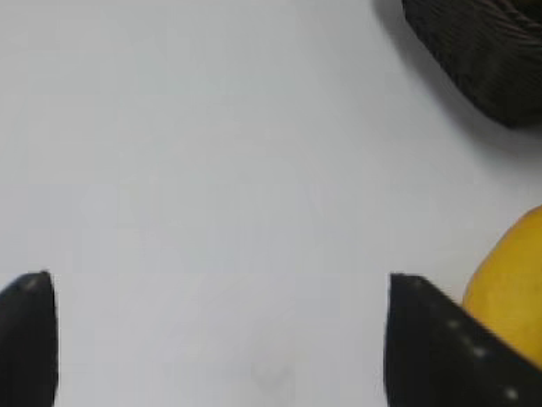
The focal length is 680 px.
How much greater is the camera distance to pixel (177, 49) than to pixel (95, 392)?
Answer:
13.5 centimeters
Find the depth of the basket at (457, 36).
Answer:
43.4 centimeters
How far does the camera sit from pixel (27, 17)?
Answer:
47.1 centimeters
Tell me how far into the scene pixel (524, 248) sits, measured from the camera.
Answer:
34.8 centimeters
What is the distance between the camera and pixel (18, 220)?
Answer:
37.8 centimeters
